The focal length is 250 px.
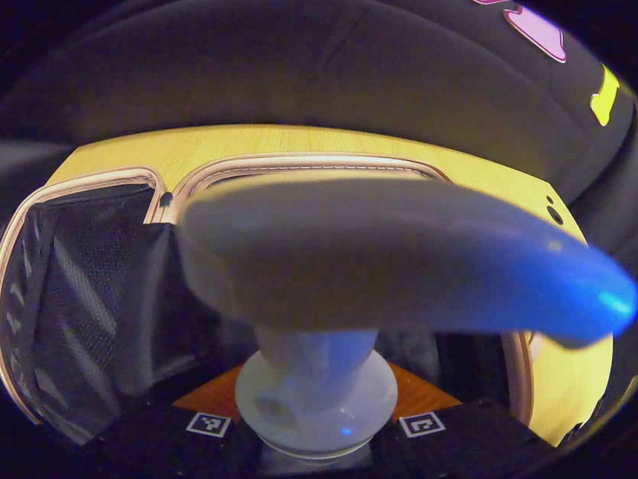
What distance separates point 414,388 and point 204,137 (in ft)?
1.353

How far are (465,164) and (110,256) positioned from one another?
1.700 feet

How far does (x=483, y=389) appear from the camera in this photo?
4.42 inches

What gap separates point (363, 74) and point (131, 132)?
1.247 feet

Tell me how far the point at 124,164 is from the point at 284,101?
0.270m

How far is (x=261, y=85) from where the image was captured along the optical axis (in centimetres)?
24.8

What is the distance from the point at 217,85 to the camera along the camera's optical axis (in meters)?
0.237

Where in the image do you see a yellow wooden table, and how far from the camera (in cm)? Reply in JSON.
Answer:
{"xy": [257, 141], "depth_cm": 32.8}

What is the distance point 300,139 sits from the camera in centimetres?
33.8

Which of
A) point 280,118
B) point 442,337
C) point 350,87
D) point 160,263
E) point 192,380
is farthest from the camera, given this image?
point 280,118

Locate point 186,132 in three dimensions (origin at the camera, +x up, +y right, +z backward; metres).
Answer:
(0.200, -0.215, -0.328)

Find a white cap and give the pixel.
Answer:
(317, 398)

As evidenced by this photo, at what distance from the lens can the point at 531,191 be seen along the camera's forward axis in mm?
388

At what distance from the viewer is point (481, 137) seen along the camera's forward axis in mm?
324

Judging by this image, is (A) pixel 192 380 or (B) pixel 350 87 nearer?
(A) pixel 192 380

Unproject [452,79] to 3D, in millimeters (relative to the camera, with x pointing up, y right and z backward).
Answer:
(240, 170, -220)

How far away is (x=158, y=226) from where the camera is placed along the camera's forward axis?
142 mm

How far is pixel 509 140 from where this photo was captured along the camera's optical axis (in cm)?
31.5

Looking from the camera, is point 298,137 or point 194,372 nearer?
point 194,372

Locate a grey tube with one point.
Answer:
(379, 253)

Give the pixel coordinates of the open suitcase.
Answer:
(81,299)
